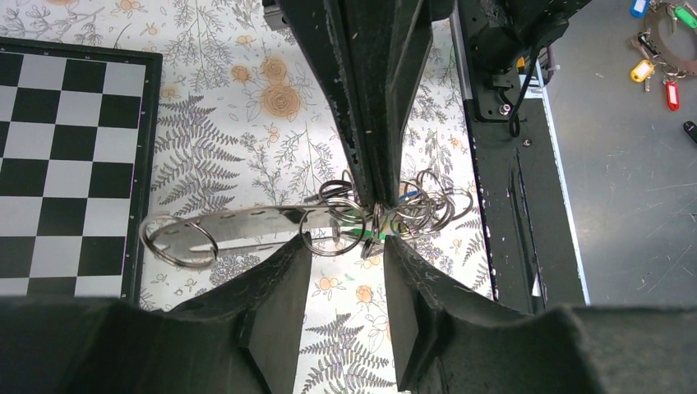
range to the surface at (132, 234) (centimetres) = 32.6
range to the surface at (122, 264) (centimetres) = 31.8
range to the surface at (522, 148) (centimetres) = 46.3
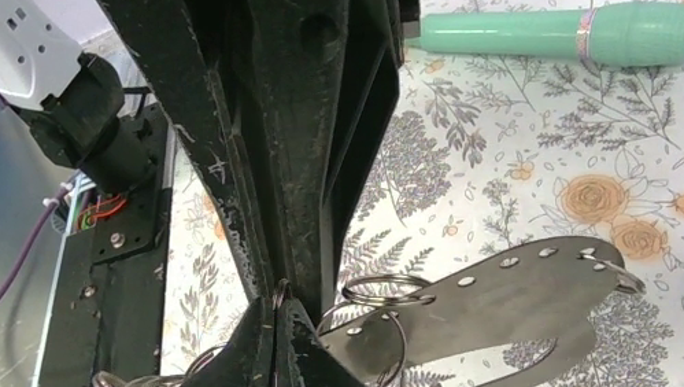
range to the surface at (199, 292) (centimetres) = 47.7
range to the surface at (646, 32) (centimetres) = 43.6
range to the surface at (572, 2) (centimetres) = 53.1
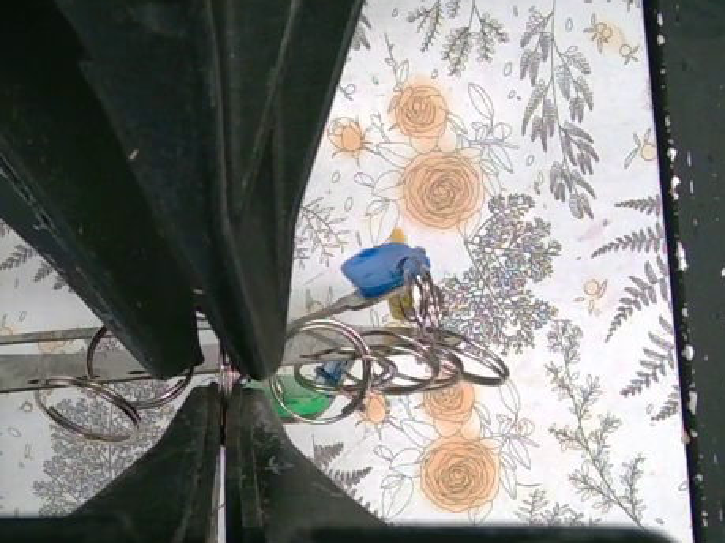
range to the surface at (346, 228) (centimetres) = 35.9
range to the surface at (247, 231) (centimetres) = 10.4
range to the surface at (311, 26) (centimetres) = 12.0
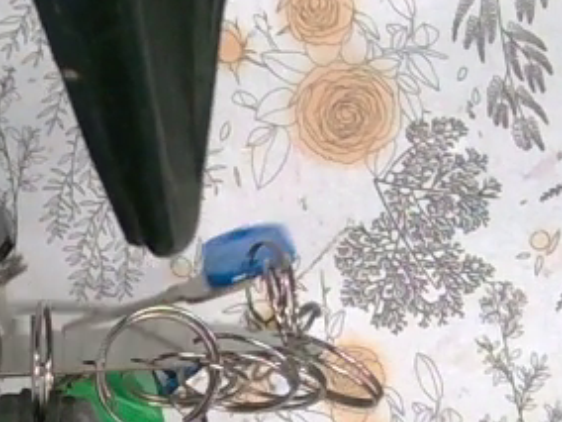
range to the surface at (169, 52) (centimetres) = 8.6
range to the surface at (133, 211) (centimetres) = 9.3
range to the surface at (392, 242) (centimetres) = 36.0
